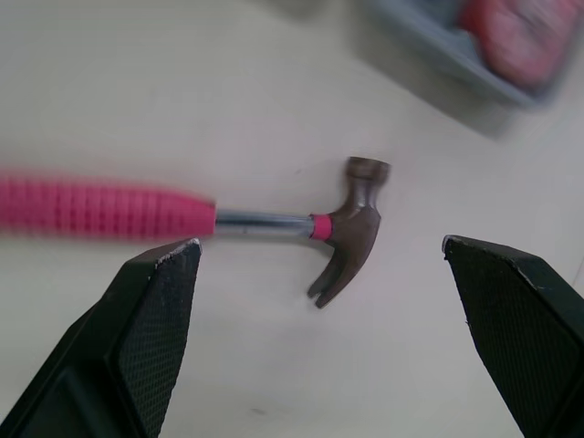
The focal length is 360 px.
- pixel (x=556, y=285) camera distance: 7cm.
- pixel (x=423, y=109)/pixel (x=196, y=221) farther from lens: Pixel (x=423, y=109).
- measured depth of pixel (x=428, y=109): 18cm.
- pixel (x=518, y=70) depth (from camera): 16cm.
